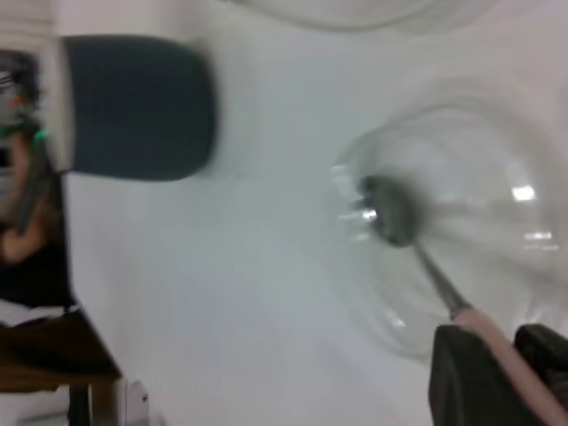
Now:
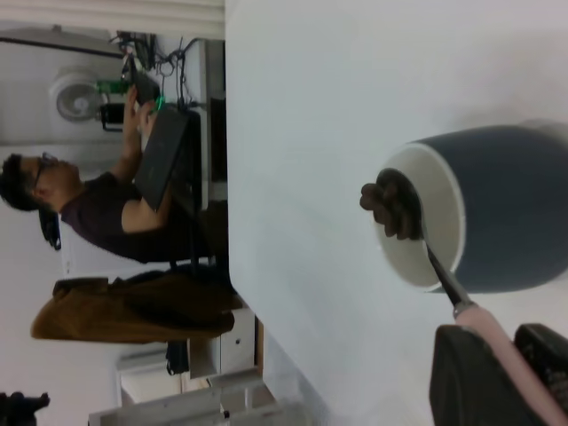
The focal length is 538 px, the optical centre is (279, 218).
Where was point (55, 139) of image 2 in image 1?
out of view
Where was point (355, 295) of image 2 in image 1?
[130, 253]
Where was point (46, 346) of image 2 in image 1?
out of view
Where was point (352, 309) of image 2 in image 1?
[129, 268]
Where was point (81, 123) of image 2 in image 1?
out of view
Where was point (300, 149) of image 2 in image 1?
hidden
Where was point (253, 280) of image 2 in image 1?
[82, 278]
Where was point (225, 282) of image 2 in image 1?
hidden
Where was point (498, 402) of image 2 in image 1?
on the gripper
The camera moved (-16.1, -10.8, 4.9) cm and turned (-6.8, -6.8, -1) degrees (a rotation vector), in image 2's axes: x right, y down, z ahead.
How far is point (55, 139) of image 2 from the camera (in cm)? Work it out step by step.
In image 1: out of view, so can't triangulate
Depth by eye ≈ 263.0 cm
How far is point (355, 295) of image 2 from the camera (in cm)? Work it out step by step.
In image 1: (130, 253)
Lens distortion: small
Corrected for the turn = (130, 253) rotated by (6.8, 6.8, 1) degrees = (197, 187)
Parallax in x = 197 − 355 = -158 px
Pixels from centre = 197 − 279 = -82 px
Depth = (focal length × move right − pixels from centre × move ahead) / parallax = (538 × (-16.1) − (-82) × 4.9) / (-158) = (-8661.8 − (-401.8)) / (-158) = -8260 / (-158) = 52.3 cm
